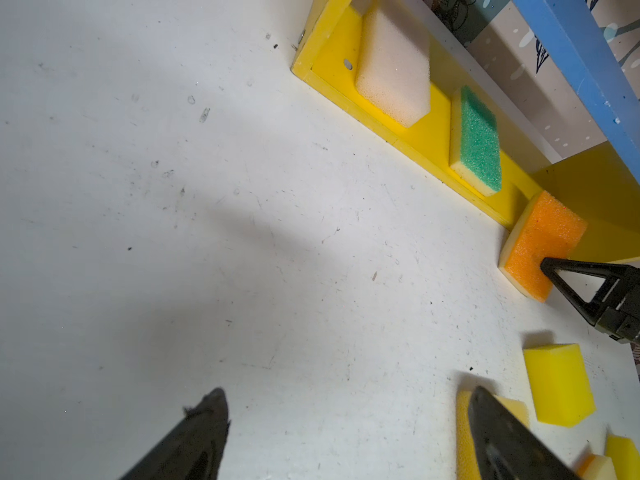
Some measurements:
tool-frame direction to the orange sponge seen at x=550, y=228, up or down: down
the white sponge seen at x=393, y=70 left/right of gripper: right
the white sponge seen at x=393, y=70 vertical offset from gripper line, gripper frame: up: 4.1 inches
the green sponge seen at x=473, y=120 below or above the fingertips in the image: above
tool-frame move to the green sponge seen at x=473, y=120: right: 6.1 inches, up: 2.3 inches and forward: 11.5 inches
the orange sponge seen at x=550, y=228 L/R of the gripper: right
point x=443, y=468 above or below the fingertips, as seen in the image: below
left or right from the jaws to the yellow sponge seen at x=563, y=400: right
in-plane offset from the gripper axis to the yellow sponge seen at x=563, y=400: right: 9.0 inches and down: 7.1 inches
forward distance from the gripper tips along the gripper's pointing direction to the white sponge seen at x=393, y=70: 8.7 inches
